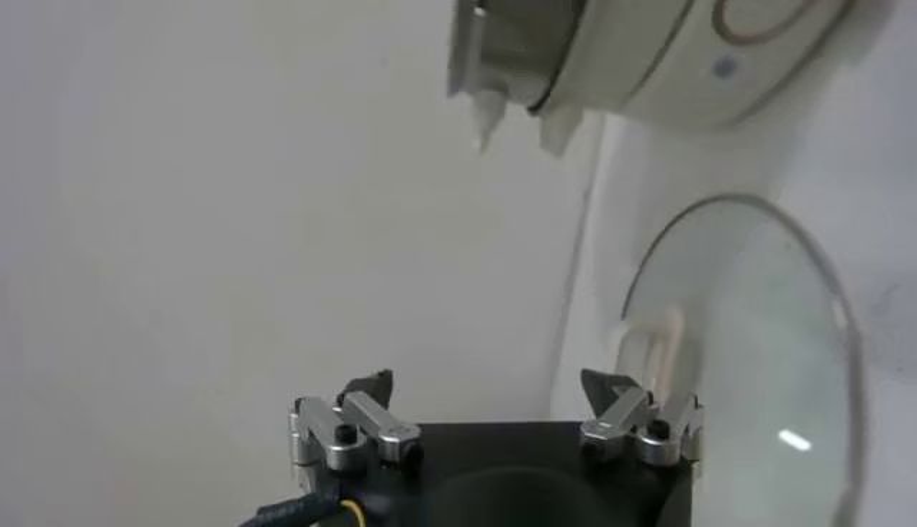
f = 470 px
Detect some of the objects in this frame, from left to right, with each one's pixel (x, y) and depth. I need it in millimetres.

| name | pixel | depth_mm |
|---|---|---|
| white electric cooking pot | [679, 63] | 286 |
| glass pot lid | [770, 347] | 286 |

